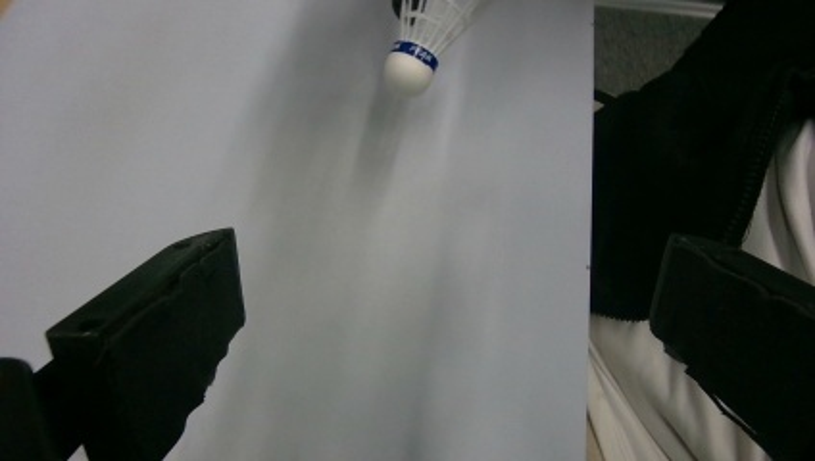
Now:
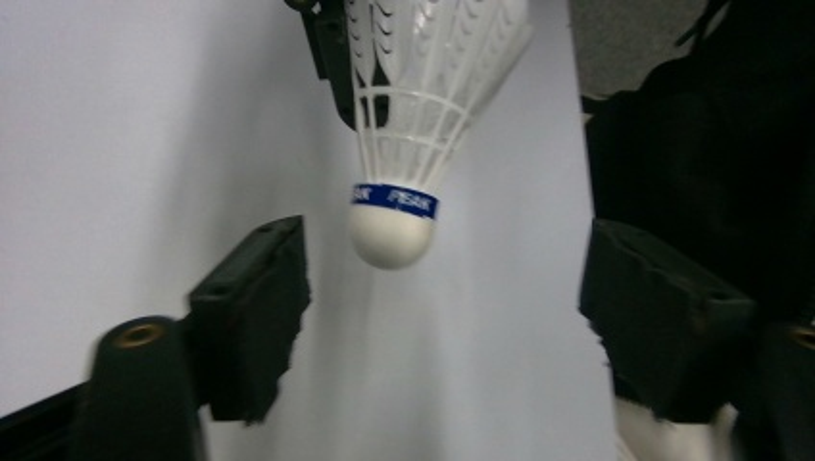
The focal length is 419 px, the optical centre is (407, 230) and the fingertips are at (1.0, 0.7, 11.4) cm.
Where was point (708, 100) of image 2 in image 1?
[691, 79]
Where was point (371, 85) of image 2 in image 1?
out of view
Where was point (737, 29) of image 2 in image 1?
[724, 24]
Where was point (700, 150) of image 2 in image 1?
[679, 113]
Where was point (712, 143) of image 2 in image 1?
[689, 108]
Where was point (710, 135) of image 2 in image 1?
[688, 103]
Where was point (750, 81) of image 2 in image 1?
[726, 65]
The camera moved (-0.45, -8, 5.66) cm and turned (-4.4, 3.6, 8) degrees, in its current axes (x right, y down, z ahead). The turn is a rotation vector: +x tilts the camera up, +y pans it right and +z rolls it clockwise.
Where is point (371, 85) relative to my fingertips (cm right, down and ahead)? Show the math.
Match in image 1: out of view, so can't triangulate
Estimated depth: about 12.6 cm
Right of the camera = (x - centre x) * depth / focal length = (371 - 407) * 12.6 / 419 = -1.1 cm
Down from the camera = (y - centre y) * depth / focal length = (85 - 230) * 12.6 / 419 = -4.4 cm
Offset = (right, down, depth) - fingertips = (-1.1, -4.4, 12.6) - (1.0, 0.7, 11.4) = (-2.1, -5.1, 1.2) cm
Between the fingers? no
